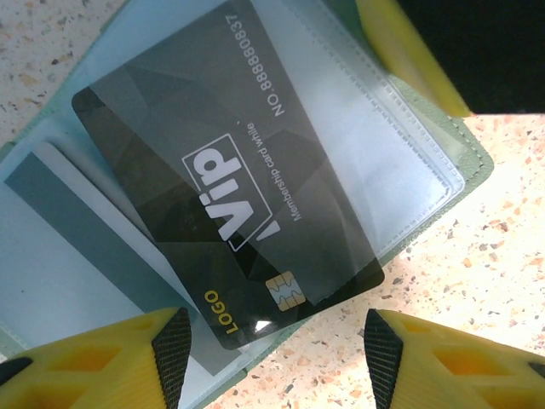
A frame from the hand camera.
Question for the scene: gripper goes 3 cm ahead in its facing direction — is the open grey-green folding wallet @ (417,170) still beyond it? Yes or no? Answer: no
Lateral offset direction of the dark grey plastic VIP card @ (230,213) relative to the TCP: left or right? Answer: left
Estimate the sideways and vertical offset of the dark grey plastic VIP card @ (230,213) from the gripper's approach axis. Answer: 0.5 in to the left, 1.1 in up
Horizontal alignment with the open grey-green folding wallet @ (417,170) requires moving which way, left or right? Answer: right
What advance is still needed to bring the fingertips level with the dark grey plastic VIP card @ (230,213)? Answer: around 0.5 in
